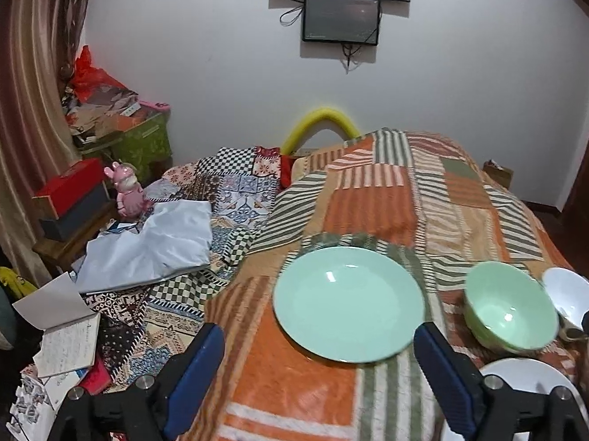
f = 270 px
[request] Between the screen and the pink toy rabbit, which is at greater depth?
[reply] the screen
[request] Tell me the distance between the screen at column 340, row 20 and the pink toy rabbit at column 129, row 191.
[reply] 1269mm
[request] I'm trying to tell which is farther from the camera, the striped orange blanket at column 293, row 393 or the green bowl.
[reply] the green bowl
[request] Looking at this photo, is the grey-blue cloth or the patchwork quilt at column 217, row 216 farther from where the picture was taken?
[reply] the patchwork quilt
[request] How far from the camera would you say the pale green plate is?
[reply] 333mm
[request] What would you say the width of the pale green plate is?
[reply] 186mm
